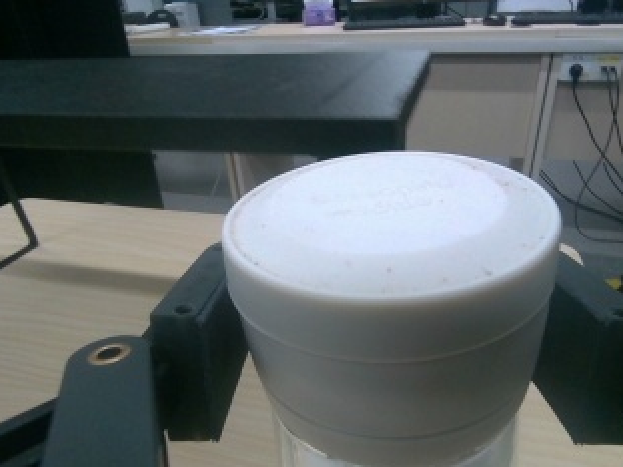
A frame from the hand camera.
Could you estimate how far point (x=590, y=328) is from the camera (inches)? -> 2.6
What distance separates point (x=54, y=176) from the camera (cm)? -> 157.9
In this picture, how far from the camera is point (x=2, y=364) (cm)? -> 38.5
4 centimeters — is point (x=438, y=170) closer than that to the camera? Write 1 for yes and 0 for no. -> 0
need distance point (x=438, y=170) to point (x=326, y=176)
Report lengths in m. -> 0.022
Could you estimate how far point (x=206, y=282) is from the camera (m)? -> 0.081
